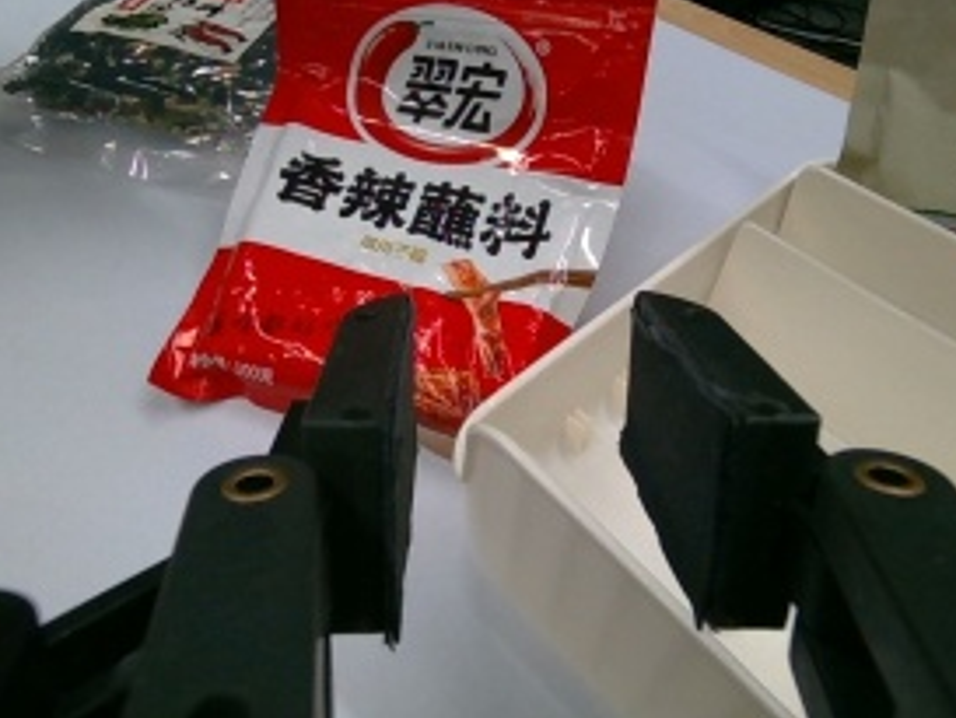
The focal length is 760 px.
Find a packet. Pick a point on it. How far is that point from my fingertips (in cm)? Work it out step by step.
Where the fingertips would meet: pixel (518, 346), depth ≈ 11.2 cm
Packet: pixel (428, 187), depth ≈ 30.0 cm
Forward = object depth - fingertip depth = 30.0 - 11.2 = 18.8 cm
Right of the fingertips ≈ -2.0 cm
Down from the fingertips ≈ -5.1 cm
Straight-line distance = sqrt(forward^2 + right^2 + down^2) = sqrt(18.8^2 + (-2.0)^2 + (-5.1)^2) = 19.6 cm
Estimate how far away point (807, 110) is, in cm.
42.6
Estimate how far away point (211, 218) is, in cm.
35.7
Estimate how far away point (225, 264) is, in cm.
30.8
